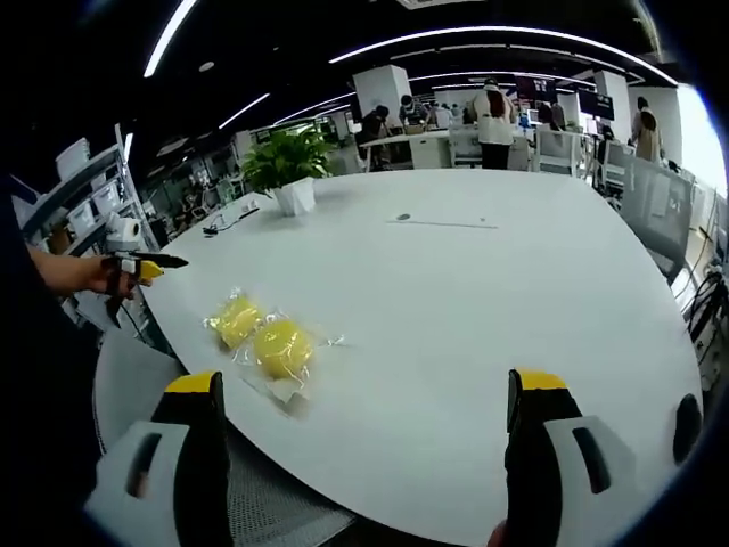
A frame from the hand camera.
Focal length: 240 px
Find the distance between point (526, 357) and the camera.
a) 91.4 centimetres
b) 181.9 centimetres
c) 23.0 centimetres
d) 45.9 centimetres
c
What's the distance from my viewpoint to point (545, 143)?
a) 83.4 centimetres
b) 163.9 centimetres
b
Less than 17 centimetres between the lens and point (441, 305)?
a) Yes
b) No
b
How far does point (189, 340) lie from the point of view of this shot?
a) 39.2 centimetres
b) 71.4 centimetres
a
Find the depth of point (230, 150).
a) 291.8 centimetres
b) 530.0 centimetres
b
